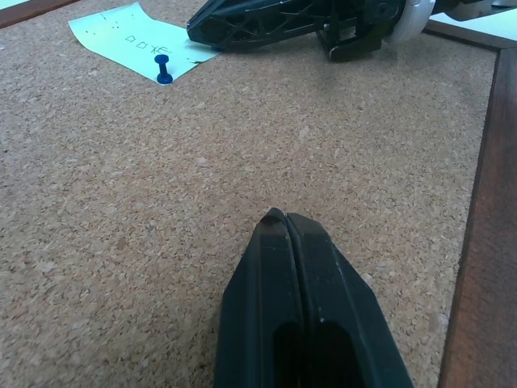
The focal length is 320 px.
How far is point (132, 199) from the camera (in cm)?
11.1
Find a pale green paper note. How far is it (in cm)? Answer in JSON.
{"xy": [121, 34], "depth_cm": 18.6}
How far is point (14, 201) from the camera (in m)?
0.11
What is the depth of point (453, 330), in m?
0.09
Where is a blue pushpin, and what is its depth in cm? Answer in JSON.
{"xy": [164, 77], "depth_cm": 15.8}
